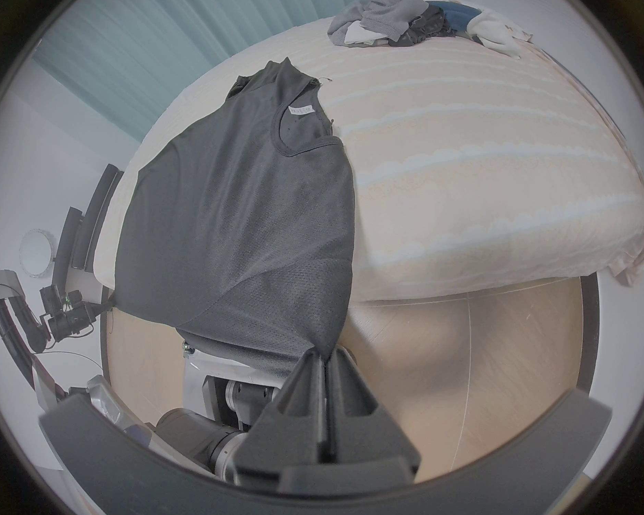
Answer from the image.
Question: What's the distance from my viewpoint to the spot at (285, 110)? A rough figure will do.
Answer: ~21 cm

Question: Between the spot at (180, 257) and the spot at (280, 218), what's closest to the camera?
Answer: the spot at (280, 218)

Question: What distance separates the spot at (433, 138) from the spot at (397, 218)? A rough figure will do.
Answer: ~10 cm

Question: Given the spot at (321, 305) and the spot at (445, 286), return the one closer to the camera.
Answer: the spot at (321, 305)

Question: Determine the distance from the spot at (445, 286) to the spot at (321, 305). A rough figure will do.
Answer: ~12 cm

Question: Estimate how far from the lens the spot at (397, 218) is. A rough figure will do.
Answer: ~14 cm

Question: At what distance from the camera does the spot at (433, 138) appear? A rough figure will do.
Answer: ~14 cm

Question: If you measured straight from the spot at (280, 218) to the spot at (180, 257) with a ruler, what would you get? A rough figure will do.
Answer: ~16 cm

